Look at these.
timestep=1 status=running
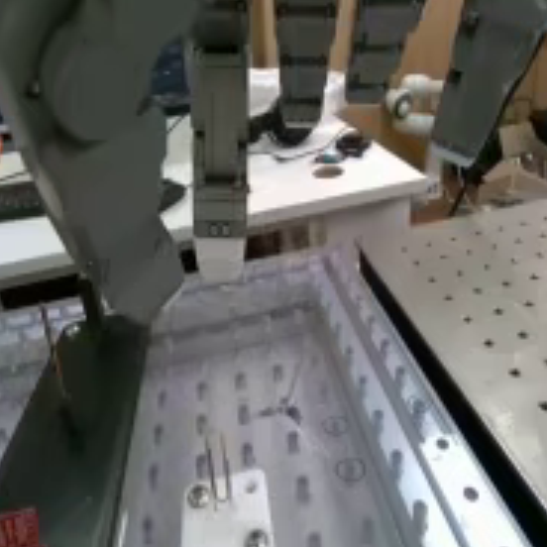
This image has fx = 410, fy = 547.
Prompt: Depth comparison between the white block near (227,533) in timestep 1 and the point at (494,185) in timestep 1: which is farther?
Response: point at (494,185) in timestep 1

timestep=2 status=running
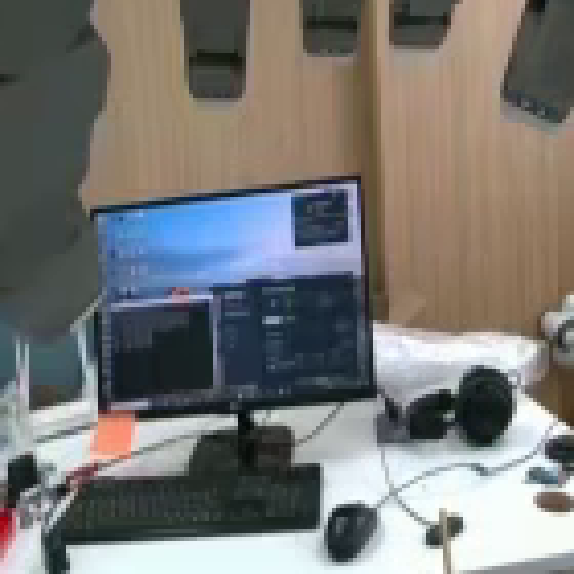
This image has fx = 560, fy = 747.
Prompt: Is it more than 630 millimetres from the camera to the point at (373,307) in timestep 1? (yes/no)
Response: No

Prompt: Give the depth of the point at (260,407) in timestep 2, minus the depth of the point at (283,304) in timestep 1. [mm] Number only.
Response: 749

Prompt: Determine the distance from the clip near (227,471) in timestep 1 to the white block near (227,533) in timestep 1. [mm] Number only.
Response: 25

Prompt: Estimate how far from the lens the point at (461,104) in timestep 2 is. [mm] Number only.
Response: 2555

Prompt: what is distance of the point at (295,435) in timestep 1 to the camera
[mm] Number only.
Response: 226

